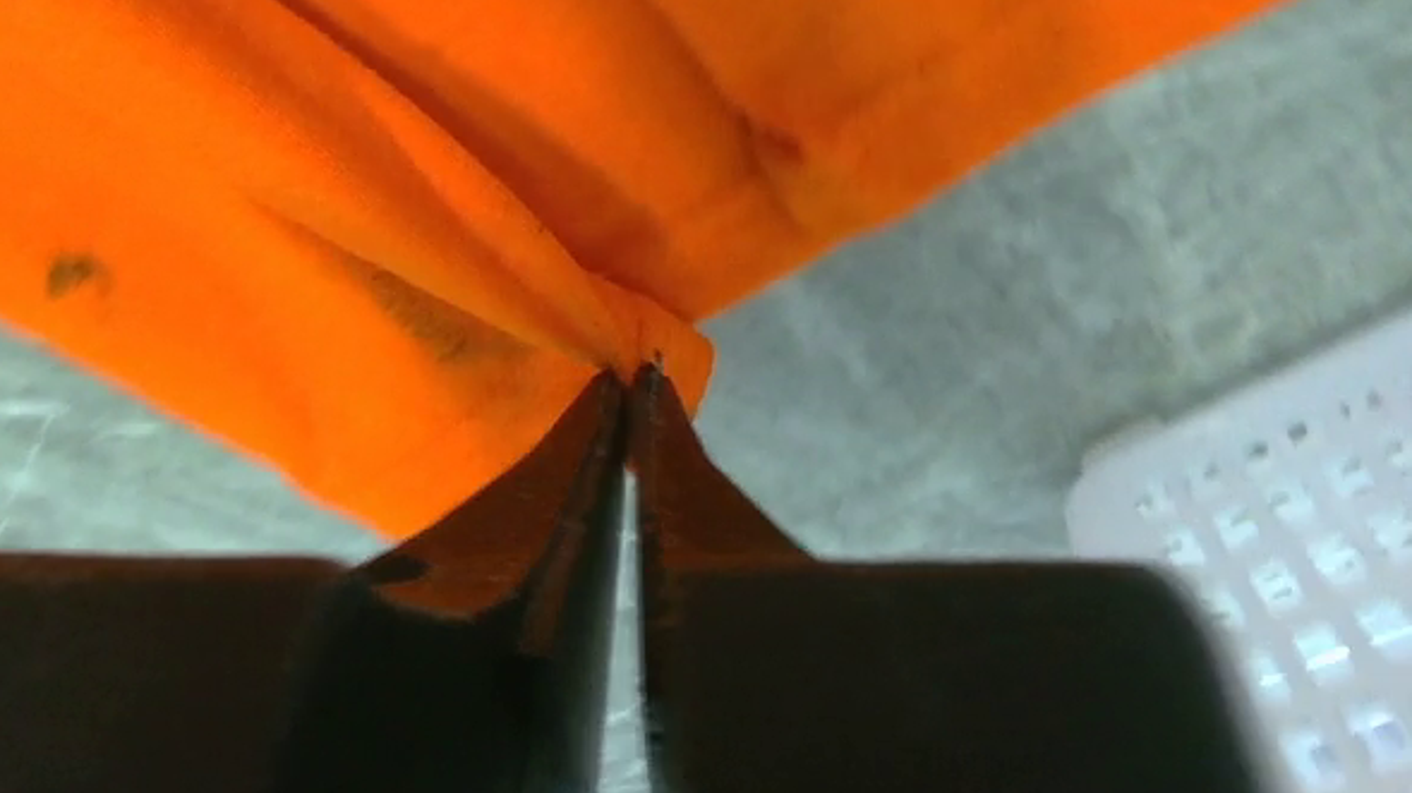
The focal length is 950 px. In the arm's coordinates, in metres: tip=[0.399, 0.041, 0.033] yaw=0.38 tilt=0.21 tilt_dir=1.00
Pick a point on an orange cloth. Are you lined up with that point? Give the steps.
Orange cloth: pixel (360, 65)
Spot straight below the gripper: (625, 366)
Gap right in the picture ≈ -0.031 m
Gap up in the picture ≈ 0.052 m
Picture right, in the arm's axes = (cos(yaw), sin(yaw)) = (cos(0.38), sin(0.38)) = (0.929, 0.371)
Picture up, in the arm's axes = (-sin(yaw), cos(yaw)) = (-0.371, 0.929)
Move = gap right * picture right + gap up * picture up = -0.031 * (0.929, 0.371) + 0.052 * (-0.371, 0.929) = (-0.048, 0.037) m
Goal = tip + move = (0.399, 0.041) + (-0.048, 0.037) = (0.351, 0.078) m
Length of the move = sqrt((-0.048)^2 + 0.037^2) = 0.061 m
Lined up (within 0.02 m)? 0.061 >= 0.02, so no
